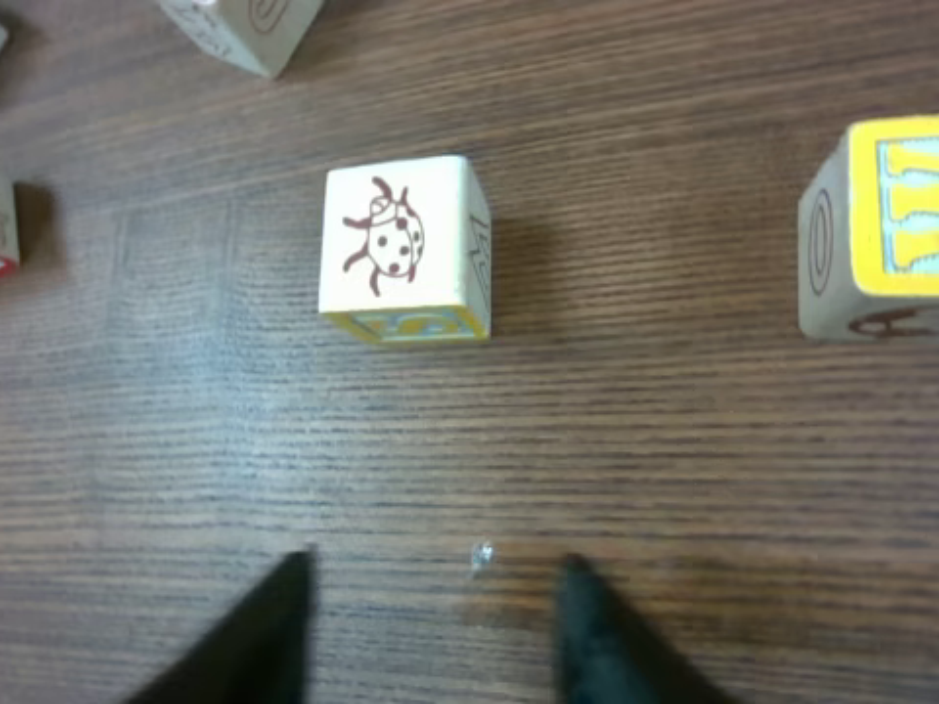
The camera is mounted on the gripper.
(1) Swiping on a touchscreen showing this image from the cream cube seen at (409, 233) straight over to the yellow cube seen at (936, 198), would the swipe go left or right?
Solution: Right
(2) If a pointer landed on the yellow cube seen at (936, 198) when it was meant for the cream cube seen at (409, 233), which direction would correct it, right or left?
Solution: Left
